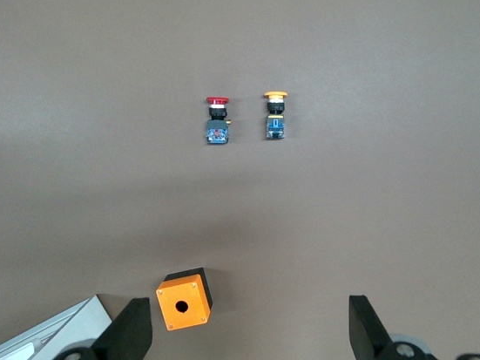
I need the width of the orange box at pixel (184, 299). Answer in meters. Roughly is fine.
0.08 m or so.
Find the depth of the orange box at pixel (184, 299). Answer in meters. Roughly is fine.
It's roughly 0.58 m from the lens.
